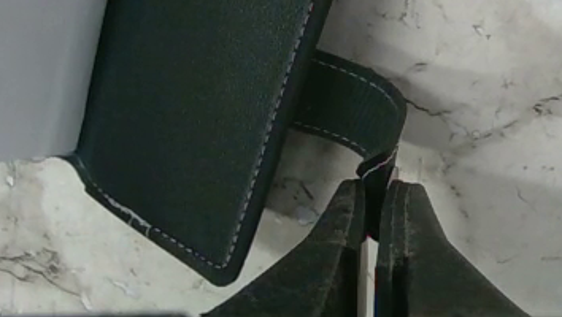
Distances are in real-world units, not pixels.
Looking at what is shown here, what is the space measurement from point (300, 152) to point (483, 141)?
52 millimetres

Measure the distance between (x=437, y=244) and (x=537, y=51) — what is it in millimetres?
83

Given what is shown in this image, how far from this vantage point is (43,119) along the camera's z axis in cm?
20.0

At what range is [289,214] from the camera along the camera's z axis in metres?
0.202

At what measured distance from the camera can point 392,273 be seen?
0.310 ft

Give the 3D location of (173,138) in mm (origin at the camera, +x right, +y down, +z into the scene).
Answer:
(-27, -6, 190)

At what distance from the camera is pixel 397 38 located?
178mm

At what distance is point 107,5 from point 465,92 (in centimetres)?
10.1

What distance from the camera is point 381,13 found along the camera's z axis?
178 millimetres

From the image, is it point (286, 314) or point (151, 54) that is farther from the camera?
point (151, 54)

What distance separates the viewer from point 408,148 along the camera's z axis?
7.21 inches

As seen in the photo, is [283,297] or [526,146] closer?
[283,297]

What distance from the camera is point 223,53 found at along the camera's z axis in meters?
0.178

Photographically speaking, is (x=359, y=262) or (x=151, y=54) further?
(x=151, y=54)

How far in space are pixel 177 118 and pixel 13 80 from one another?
0.041 metres

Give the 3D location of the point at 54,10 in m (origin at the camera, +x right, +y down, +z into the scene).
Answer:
(-0.057, -0.038, 0.188)

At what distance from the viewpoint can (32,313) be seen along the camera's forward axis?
0.247 meters

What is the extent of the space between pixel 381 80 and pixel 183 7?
0.179 feet

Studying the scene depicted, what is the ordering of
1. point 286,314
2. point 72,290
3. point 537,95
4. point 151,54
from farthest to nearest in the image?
1. point 72,290
2. point 151,54
3. point 537,95
4. point 286,314

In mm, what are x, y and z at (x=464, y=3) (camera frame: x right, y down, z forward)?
(47, -39, 169)

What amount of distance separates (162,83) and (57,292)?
8.9 centimetres

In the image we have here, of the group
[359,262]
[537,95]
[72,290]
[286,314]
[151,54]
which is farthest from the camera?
[72,290]

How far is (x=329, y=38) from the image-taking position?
18.5 centimetres
